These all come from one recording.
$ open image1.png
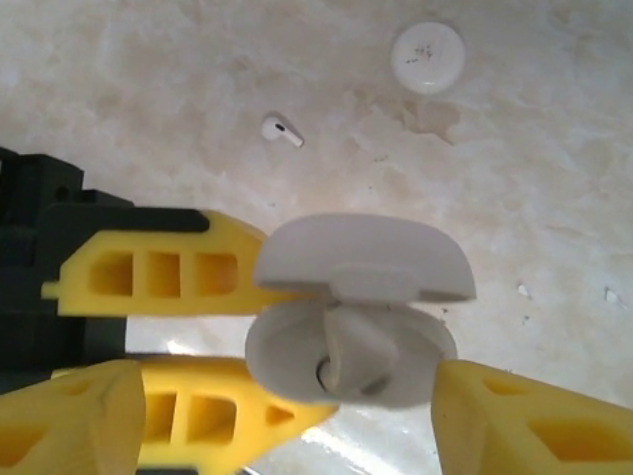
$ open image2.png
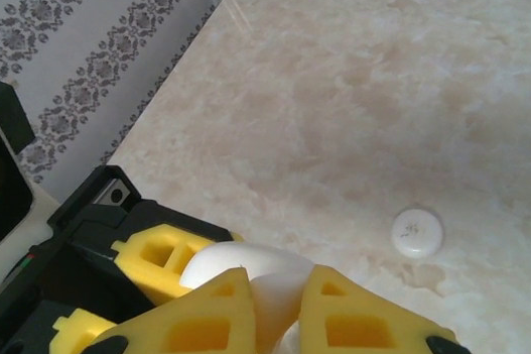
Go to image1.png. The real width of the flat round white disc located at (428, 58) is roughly 0.05 m.
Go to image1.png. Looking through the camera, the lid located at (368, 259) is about 0.10 m away.
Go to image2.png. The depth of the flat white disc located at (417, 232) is 0.38 m.
